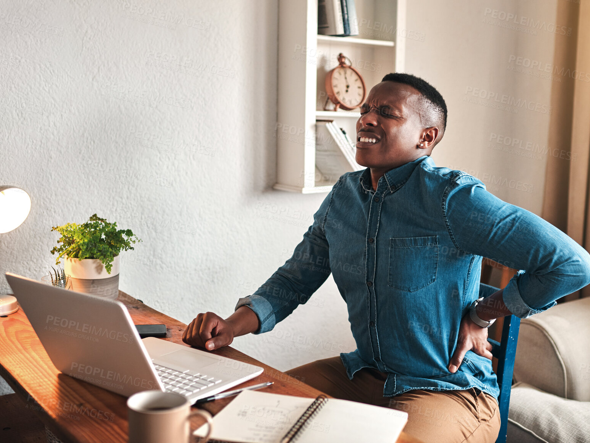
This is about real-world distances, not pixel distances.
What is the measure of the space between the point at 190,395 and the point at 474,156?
226 centimetres

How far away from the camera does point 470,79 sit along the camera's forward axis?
2.73 meters

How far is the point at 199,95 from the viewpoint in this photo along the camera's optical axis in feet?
6.39

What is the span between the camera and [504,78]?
9.14 feet

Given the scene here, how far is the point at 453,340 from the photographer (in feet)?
4.42

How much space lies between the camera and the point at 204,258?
2050mm

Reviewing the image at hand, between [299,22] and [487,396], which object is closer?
[487,396]

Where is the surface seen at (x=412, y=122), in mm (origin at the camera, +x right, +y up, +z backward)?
(298, 253, -1407)

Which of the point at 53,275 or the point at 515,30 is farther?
the point at 515,30

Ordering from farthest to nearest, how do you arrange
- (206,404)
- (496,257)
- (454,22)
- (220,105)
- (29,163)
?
(454,22) > (220,105) > (29,163) > (496,257) > (206,404)

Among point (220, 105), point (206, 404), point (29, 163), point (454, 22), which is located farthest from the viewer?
point (454, 22)

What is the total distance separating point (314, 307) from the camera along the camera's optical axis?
7.82ft

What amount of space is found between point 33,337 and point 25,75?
2.60ft

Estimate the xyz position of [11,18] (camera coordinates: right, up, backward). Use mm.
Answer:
(-801, 573, -1572)

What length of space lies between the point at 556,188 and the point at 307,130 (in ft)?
4.40

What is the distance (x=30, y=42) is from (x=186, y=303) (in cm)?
99

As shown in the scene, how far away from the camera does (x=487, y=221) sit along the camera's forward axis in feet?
3.94

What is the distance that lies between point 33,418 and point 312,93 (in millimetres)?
1357

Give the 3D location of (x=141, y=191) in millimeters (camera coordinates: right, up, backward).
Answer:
(-517, 101, -1868)

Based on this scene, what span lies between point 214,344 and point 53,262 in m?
0.78

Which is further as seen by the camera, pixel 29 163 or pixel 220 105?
pixel 220 105

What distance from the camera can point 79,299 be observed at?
2.87 ft

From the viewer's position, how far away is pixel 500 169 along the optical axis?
2.87m
